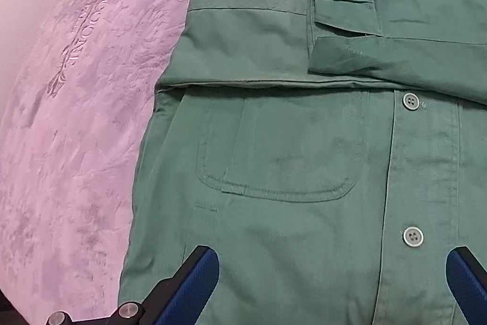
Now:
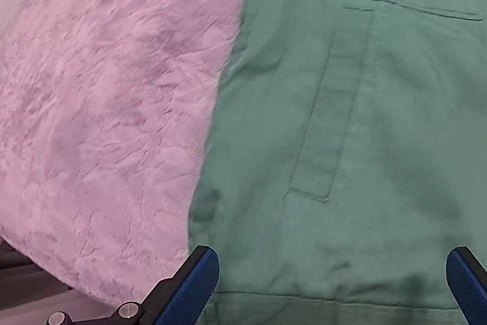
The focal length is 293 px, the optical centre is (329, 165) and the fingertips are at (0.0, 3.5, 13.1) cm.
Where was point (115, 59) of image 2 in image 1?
[68, 220]
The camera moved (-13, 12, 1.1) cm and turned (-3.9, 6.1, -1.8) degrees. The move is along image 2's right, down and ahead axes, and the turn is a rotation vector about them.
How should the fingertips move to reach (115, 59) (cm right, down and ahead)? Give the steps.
Same point in image 1: (68, 220)
Lens distortion: too large to triangulate
Depth ≈ 17.5 cm
Right of the camera ≈ -17.1 cm
Down from the camera ≈ -8.4 cm
Offset = (right, down, depth) - fingertips = (-17.1, -8.4, 17.5) - (0.0, 3.5, 13.1) = (-17.1, -11.9, 4.4) cm
Between the fingers? no
